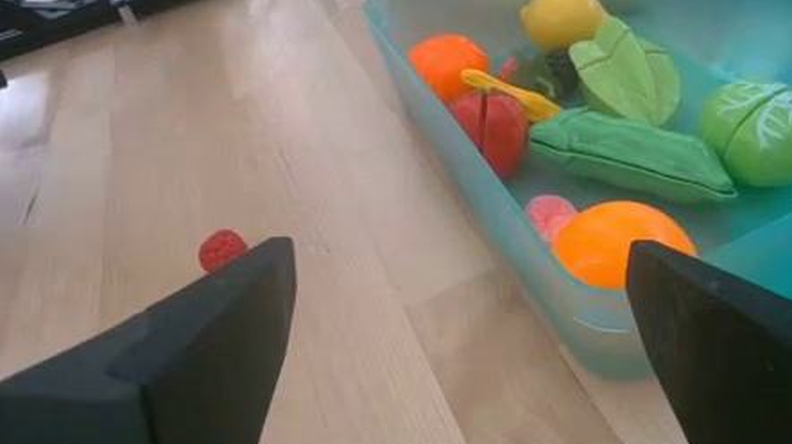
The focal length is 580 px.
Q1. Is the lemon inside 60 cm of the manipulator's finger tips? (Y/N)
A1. Y

